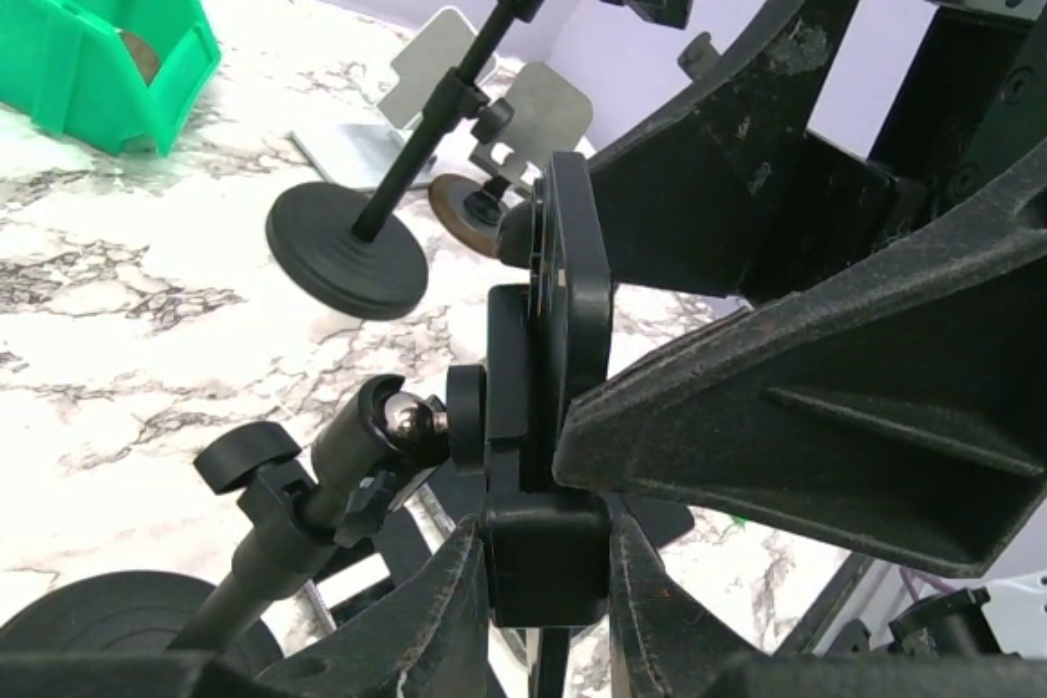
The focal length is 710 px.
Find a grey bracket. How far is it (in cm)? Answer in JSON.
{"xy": [545, 116], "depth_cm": 56.4}
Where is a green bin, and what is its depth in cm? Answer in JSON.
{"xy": [69, 73], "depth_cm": 36.4}
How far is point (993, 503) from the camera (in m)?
0.122
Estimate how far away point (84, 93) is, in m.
0.375
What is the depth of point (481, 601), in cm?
11.7
